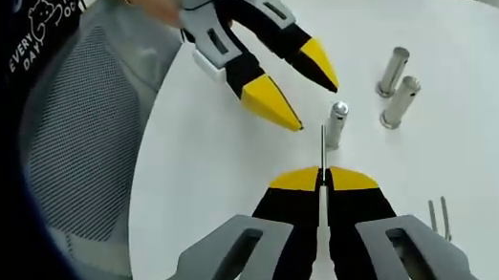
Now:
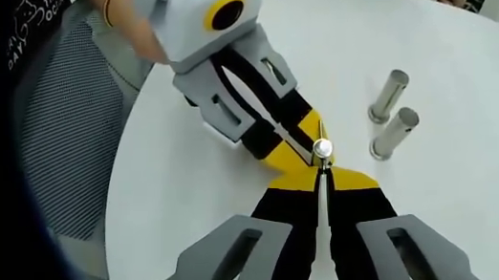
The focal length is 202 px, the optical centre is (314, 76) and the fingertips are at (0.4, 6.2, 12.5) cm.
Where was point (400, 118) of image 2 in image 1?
[404, 85]
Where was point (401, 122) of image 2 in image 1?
[406, 88]
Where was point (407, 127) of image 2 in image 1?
[412, 92]
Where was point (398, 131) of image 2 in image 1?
[404, 97]
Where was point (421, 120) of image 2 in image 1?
[423, 87]
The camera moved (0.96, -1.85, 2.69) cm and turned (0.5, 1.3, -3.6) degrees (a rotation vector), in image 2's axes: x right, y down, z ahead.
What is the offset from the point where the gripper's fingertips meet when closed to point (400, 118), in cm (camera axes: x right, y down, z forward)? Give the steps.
Match in image 1: (404, 85)
Lens distortion: too large to triangulate
Estimated depth ≈ 14.5 cm
Right of the camera ≈ 6.7 cm
Down from the camera ≈ 3.3 cm
Offset = (right, down, depth) - fingertips = (6.7, 3.3, 14.5) - (0.4, 6.2, 12.5) = (6.3, -2.9, 2.0) cm
Would closing now pinch that exact spot? no
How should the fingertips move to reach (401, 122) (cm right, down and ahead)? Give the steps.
Match in image 1: (406, 88)
Lens distortion: too large to triangulate
Estimated depth ≈ 14.3 cm
Right of the camera ≈ 6.8 cm
Down from the camera ≈ 3.5 cm
Offset = (right, down, depth) - fingertips = (6.8, 3.5, 14.3) - (0.4, 6.2, 12.5) = (6.4, -2.7, 1.8) cm
Would closing now pinch that exact spot? no
